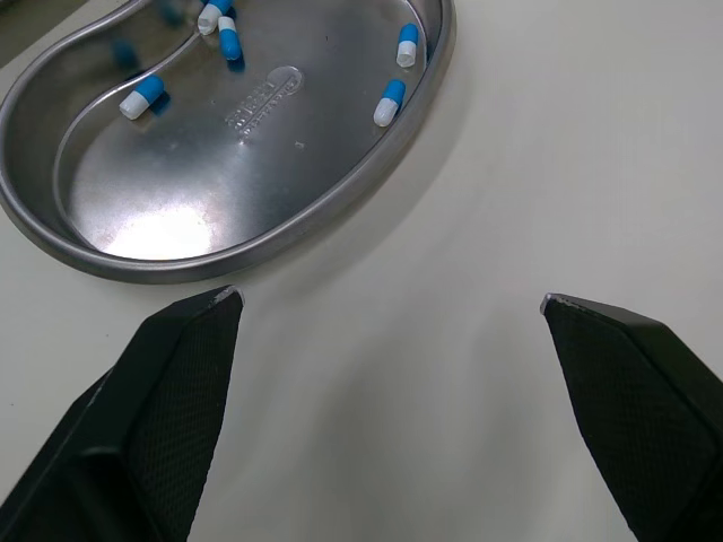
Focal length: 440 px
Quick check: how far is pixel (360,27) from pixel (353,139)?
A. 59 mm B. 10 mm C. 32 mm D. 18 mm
A
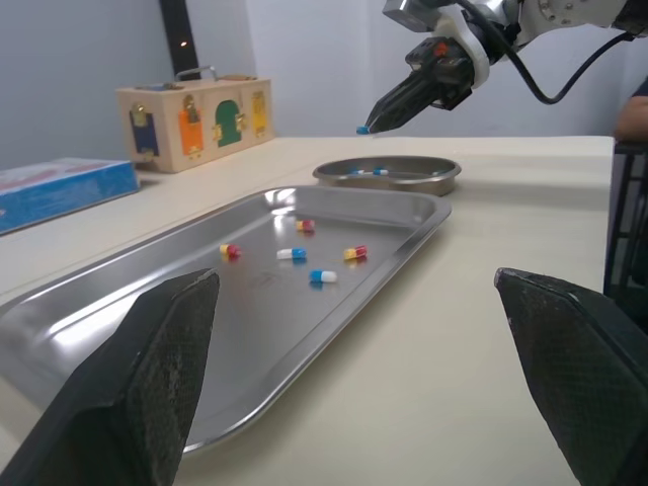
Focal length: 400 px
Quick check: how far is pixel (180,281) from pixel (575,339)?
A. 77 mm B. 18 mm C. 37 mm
A
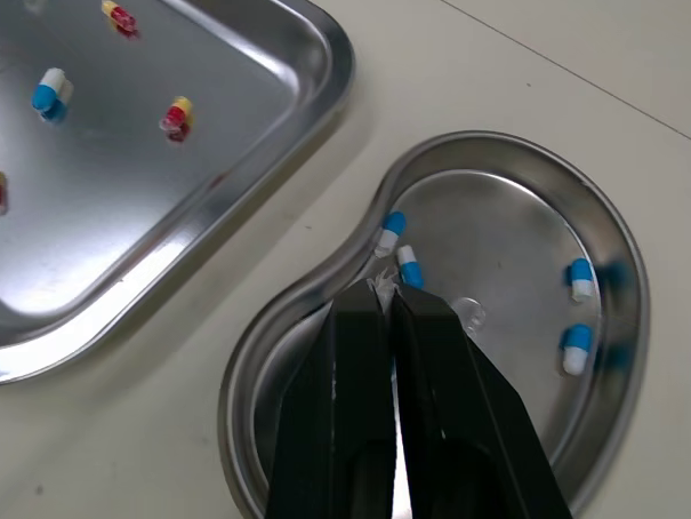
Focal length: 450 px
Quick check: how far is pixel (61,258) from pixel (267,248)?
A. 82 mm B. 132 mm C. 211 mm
A
